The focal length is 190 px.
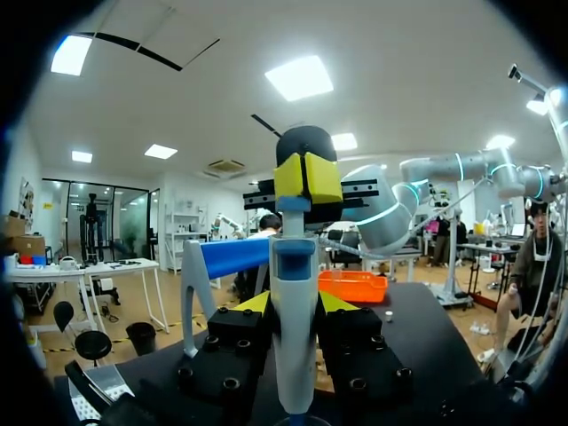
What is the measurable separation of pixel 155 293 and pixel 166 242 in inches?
76.35

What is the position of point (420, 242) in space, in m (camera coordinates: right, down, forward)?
(3.422, 0.561, 4.230)

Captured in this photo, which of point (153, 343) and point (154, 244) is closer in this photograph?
point (153, 343)

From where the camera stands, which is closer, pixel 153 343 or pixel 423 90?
pixel 153 343

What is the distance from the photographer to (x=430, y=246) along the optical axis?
395.8 centimetres

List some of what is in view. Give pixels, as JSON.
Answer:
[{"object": "pipette", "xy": [293, 337]}]

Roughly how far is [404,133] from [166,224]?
559.7 centimetres

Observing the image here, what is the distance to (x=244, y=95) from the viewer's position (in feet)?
6.163

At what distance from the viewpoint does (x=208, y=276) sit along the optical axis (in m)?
0.284

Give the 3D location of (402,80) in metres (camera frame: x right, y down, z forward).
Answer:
(1.262, -1.637, 1.430)

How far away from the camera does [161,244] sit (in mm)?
3992

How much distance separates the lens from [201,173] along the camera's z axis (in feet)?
14.993

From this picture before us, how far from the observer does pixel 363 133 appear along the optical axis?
2.880m

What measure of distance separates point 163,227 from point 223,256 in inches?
189.78

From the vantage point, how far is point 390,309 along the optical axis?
54.7 cm

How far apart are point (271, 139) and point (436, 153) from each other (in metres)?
3.672

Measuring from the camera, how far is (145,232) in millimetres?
4462

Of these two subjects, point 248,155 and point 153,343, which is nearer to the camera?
point 153,343
